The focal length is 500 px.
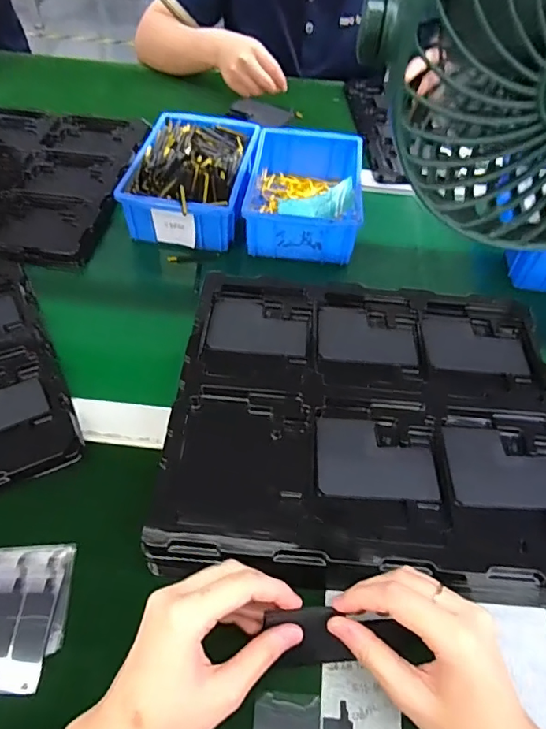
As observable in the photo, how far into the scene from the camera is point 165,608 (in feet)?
0.86

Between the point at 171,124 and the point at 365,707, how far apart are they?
676 millimetres

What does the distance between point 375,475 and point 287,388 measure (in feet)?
0.34

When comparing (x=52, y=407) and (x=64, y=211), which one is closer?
(x=52, y=407)

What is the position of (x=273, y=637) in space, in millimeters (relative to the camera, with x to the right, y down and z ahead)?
(0, 159, 279)

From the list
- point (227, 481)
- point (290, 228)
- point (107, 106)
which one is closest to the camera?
point (227, 481)

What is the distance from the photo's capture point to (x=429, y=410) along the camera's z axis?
0.41 m

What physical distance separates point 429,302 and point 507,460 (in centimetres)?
17.6

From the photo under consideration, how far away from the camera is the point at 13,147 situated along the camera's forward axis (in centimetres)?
72.0

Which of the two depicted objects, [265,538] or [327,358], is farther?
[327,358]

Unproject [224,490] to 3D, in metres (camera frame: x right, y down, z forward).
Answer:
(-0.035, 0.093, 0.358)

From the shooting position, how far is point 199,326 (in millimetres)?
460

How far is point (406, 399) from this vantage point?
1.351 ft

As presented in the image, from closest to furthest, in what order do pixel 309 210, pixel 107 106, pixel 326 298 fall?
pixel 326 298 < pixel 309 210 < pixel 107 106

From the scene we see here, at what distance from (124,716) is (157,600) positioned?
5.5cm

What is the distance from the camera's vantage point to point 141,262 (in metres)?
0.63

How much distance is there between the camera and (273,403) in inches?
15.96

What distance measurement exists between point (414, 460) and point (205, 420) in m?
0.17

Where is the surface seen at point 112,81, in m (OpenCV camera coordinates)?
(-0.287, -0.501, 0.912)

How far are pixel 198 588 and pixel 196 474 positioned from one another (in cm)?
10.6

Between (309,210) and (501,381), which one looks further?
(309,210)

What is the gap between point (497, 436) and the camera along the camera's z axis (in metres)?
0.40

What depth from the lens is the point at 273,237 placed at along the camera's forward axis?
58.0 centimetres
